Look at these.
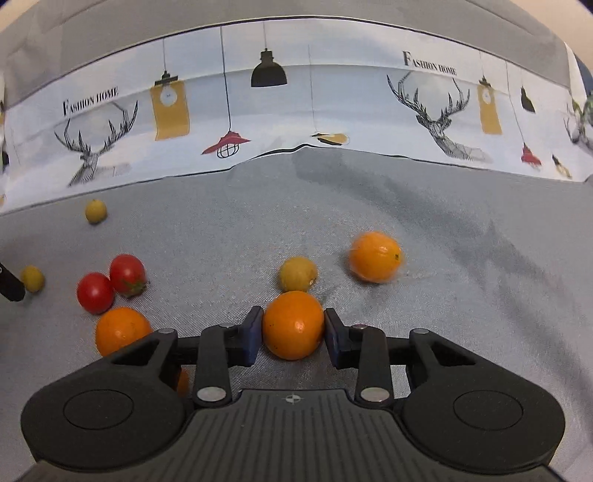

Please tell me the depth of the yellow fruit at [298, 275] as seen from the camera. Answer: 181 millimetres
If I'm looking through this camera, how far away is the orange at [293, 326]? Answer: 120 millimetres
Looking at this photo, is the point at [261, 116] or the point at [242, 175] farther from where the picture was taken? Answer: the point at [261, 116]
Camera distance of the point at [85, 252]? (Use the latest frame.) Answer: 209 millimetres
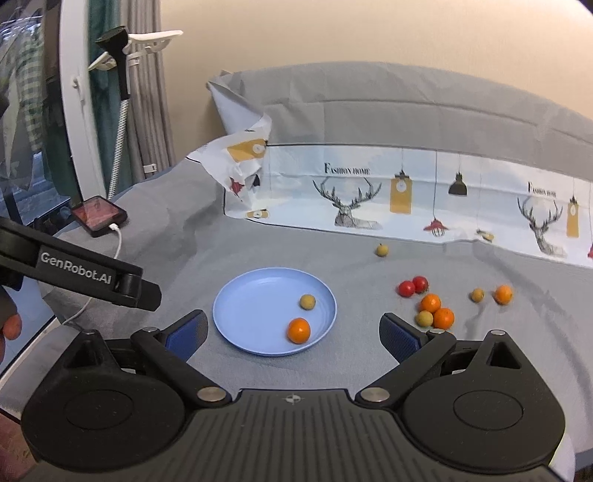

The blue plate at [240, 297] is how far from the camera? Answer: 468 millimetres
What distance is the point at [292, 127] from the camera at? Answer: 728 millimetres
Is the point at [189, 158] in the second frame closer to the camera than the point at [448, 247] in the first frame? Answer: no
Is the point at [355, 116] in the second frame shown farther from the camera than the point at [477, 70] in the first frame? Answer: yes
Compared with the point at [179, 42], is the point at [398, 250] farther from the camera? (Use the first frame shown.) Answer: no
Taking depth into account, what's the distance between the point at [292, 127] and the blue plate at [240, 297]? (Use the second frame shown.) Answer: 504 millimetres
